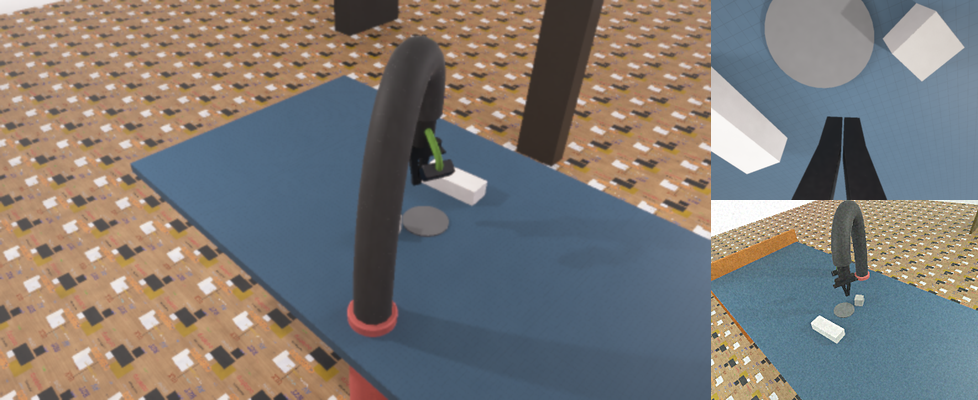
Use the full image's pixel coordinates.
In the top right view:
* **nearest pick (the spot at pixel <880, 66>, the spot at pixel <941, 42>):** spot at pixel <941, 42>
* **deeper object, the cube @ <922, 41> vs the coaster @ <819, 39>:** coaster
* **farther target (the spot at pixel <903, 188>, the block @ <740, 129>):** spot at pixel <903, 188>
